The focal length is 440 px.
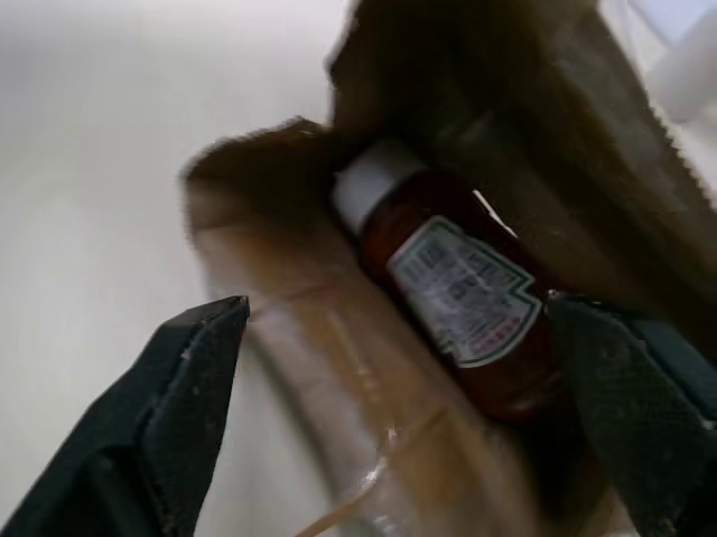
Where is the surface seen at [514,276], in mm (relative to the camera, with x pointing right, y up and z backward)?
(53, -3, -145)

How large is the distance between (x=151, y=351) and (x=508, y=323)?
0.109 metres

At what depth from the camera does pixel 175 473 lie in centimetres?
6.3

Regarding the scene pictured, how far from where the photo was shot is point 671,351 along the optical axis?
6.7cm

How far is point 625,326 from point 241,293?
0.110 metres

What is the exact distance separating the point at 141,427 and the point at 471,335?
0.113m

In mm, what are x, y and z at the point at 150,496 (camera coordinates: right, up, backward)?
(-28, -31, -59)

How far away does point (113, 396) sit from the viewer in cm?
6.2

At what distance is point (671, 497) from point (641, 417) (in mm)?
11

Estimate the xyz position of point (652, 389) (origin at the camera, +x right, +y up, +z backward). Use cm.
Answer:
(4.5, -1.8, -6.6)

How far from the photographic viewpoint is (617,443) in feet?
0.242

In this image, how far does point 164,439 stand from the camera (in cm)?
6.1

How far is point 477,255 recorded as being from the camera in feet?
0.503

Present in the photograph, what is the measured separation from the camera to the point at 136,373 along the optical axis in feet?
0.216

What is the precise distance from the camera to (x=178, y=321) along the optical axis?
7.9 centimetres

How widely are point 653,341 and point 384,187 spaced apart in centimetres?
11.7

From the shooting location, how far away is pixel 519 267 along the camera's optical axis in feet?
0.478

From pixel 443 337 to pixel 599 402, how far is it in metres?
0.077
